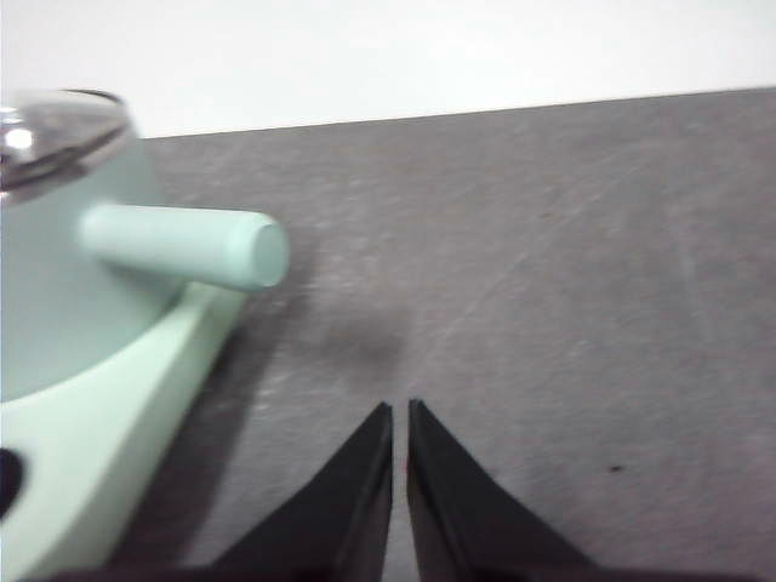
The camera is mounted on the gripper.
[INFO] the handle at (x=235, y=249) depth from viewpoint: 19.6cm.
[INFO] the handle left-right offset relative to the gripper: Left: 5.9cm.
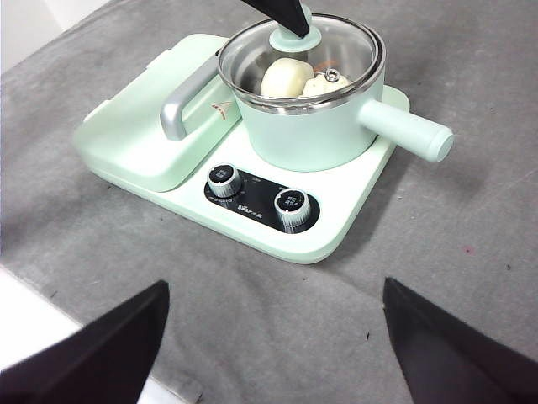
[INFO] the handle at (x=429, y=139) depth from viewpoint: 31.1cm.
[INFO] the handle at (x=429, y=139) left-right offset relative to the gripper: Right: 12.5cm.
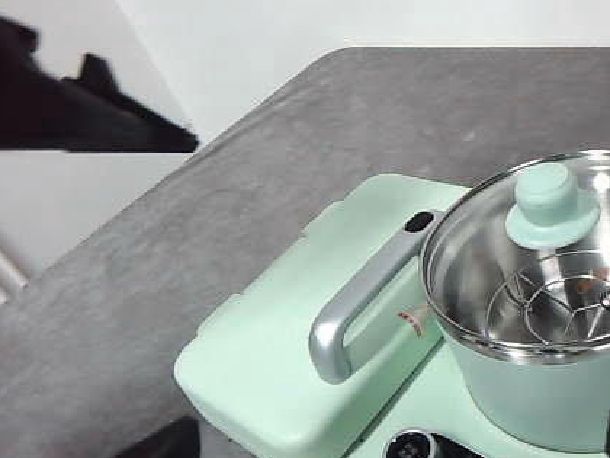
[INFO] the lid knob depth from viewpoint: 32.8cm.
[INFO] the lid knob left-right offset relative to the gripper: Right: 7.5cm.
